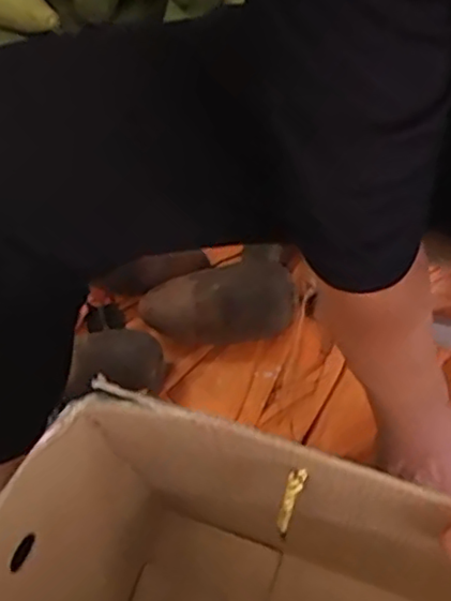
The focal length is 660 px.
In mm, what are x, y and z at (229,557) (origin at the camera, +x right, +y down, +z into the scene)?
(5, 201, 516)

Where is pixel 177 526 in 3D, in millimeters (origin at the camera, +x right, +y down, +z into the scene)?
(-37, 179, 527)

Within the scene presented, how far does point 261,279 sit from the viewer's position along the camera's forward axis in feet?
2.172

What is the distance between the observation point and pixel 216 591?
505mm

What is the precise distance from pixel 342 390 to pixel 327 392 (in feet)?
0.052

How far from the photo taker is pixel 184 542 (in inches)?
20.59

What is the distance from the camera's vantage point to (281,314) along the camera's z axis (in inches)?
26.61

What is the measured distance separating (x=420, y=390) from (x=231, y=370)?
10.86 inches

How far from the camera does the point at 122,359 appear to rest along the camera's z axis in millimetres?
657

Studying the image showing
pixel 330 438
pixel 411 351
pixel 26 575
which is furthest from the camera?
pixel 330 438

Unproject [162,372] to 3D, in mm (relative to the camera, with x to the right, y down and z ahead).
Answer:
(-61, 72, 670)

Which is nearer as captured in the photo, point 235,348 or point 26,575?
point 26,575

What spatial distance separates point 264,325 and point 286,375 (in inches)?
2.44

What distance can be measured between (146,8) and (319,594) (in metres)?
0.682

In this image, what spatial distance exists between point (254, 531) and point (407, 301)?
0.236 metres

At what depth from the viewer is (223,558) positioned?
20.31 inches

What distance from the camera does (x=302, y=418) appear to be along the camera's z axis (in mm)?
672

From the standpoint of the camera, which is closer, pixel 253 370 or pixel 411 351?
pixel 411 351

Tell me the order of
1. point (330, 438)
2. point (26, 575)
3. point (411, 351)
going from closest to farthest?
point (26, 575) → point (411, 351) → point (330, 438)

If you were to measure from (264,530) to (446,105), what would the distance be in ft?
1.164

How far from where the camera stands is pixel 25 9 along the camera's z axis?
77.6cm

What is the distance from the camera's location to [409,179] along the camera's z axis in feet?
1.012

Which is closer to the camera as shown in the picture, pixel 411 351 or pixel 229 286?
pixel 411 351
